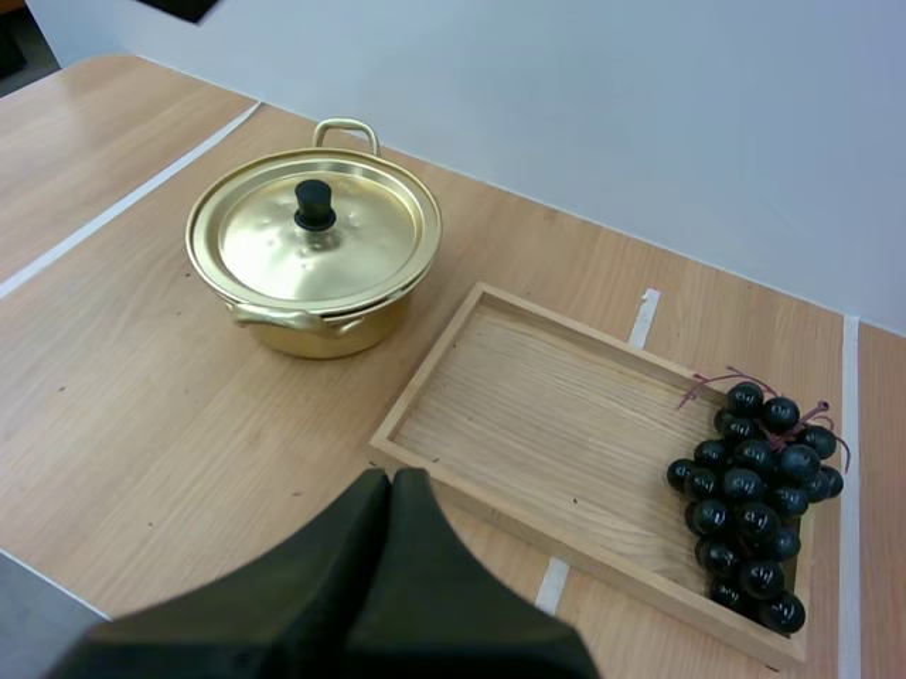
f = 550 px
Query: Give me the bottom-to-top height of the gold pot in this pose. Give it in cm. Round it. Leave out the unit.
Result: 10
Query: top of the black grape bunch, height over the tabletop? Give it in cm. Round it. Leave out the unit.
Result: 7
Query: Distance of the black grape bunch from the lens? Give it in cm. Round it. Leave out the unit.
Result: 30
